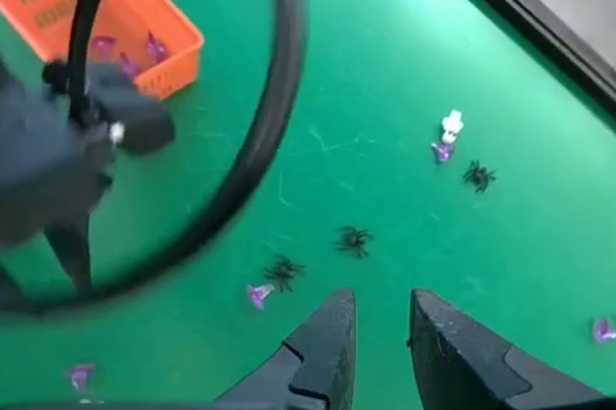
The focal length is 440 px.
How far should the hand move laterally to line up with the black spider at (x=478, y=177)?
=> 11.4 centimeters right.
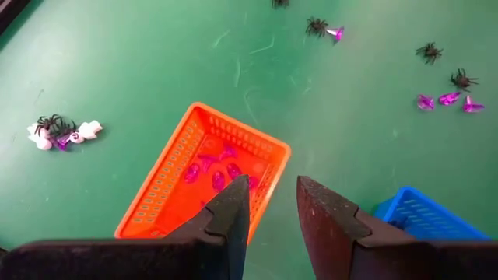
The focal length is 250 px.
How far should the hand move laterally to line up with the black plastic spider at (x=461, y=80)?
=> 26.3 centimeters right.
